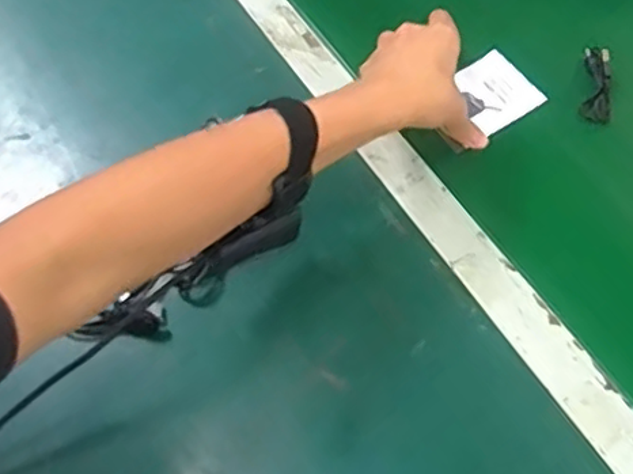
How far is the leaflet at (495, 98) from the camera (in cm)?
66.0
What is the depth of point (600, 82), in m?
0.655
